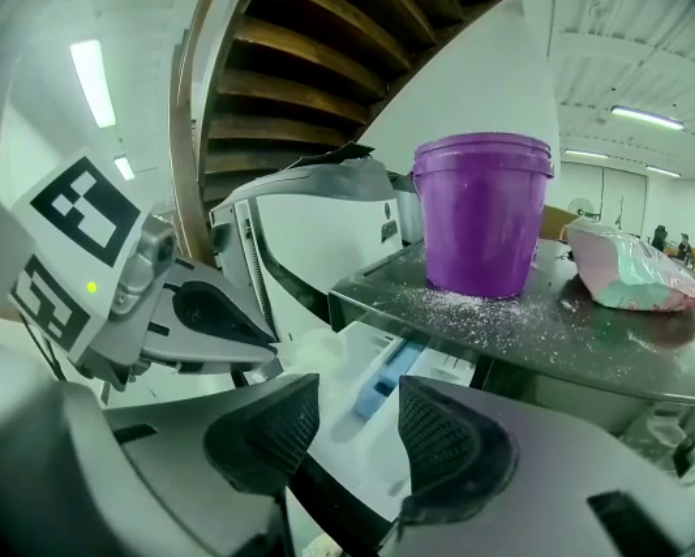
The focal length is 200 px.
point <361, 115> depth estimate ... 134.4 centimetres.
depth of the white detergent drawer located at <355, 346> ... 24.6 centimetres.
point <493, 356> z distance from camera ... 12.0 centimetres.
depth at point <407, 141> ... 129.1 centimetres.
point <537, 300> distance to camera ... 16.6 centimetres.
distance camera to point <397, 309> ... 19.5 centimetres.
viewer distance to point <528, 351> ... 11.1 centimetres.
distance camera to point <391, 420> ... 14.3 centimetres.
